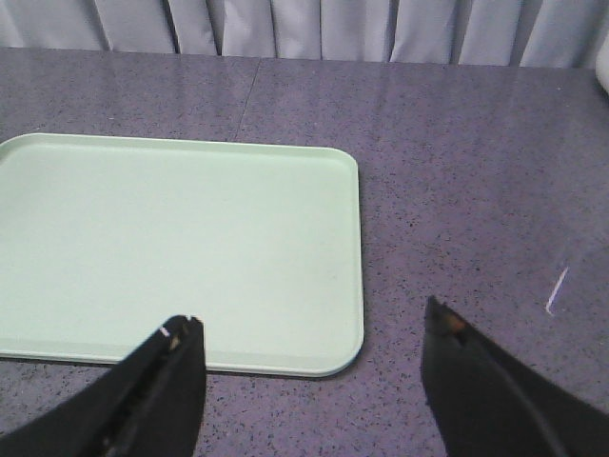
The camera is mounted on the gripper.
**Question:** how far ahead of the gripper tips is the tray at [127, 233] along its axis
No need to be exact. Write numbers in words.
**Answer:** twenty-eight centimetres

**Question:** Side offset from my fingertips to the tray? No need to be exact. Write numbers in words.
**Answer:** left by sixteen centimetres

